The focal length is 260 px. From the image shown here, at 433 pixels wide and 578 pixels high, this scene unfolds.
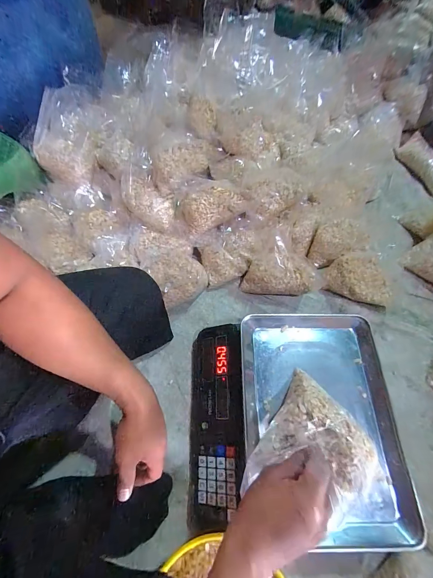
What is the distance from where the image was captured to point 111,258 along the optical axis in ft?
1.93

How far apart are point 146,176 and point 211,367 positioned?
1.460 feet

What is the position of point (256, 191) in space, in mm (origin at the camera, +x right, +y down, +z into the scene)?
(87, -213, 572)

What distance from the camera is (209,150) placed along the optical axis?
59.3cm

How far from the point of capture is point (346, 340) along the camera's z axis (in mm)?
483

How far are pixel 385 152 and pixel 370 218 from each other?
9.03 inches

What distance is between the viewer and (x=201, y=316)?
1.952 ft

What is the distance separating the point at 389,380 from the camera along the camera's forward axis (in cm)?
54.4

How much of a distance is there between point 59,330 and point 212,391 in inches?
11.13

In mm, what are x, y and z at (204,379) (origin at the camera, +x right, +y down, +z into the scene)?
(-22, 172, 501)

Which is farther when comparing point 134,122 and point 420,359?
point 134,122

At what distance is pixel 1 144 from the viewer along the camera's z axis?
1.979 feet

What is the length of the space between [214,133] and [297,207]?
258 mm

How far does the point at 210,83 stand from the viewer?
34.94 inches

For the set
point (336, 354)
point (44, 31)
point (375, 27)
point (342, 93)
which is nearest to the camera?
point (336, 354)

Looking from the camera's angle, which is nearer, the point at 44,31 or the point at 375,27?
the point at 44,31

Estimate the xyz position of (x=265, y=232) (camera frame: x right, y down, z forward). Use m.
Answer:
(0.117, -0.134, 0.621)

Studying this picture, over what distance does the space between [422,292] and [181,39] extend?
37.90 inches

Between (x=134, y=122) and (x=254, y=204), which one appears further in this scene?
(x=134, y=122)

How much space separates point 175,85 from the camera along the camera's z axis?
2.376 feet

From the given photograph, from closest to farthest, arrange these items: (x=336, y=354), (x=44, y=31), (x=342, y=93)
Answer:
(x=336, y=354) → (x=44, y=31) → (x=342, y=93)

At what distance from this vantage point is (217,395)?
18.82 inches

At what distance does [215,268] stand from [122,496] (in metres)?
0.43
